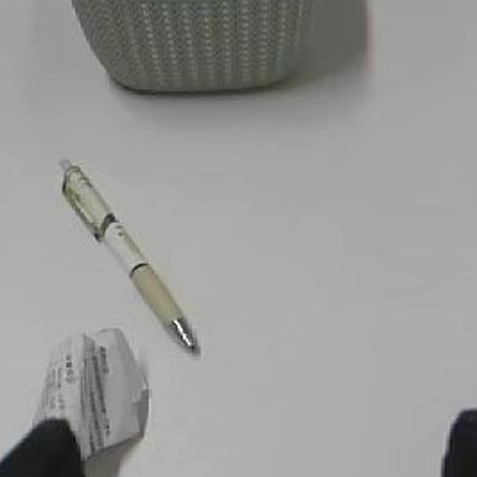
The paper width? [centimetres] 4.9
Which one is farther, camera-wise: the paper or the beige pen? beige pen
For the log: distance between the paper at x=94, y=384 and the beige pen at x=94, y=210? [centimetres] 12.4
